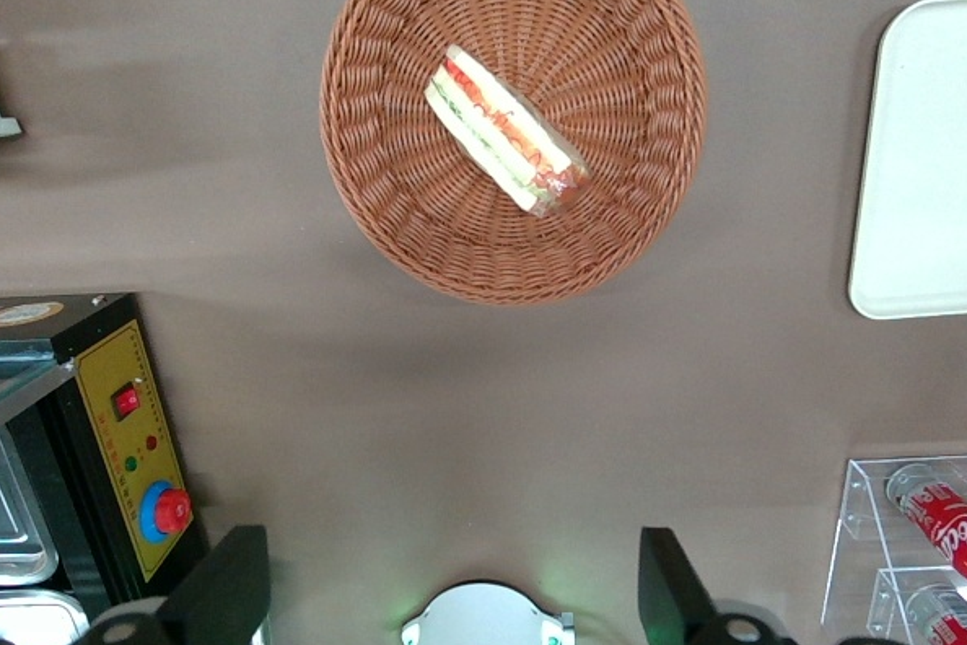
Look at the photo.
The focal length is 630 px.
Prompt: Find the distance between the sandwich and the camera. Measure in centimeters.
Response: 44 cm

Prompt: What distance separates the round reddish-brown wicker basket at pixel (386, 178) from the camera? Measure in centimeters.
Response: 53 cm

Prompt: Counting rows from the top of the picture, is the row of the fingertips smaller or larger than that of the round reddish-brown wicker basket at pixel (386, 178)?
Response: larger

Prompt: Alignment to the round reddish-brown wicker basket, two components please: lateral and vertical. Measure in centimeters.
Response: 9 cm to the left / 12 cm up

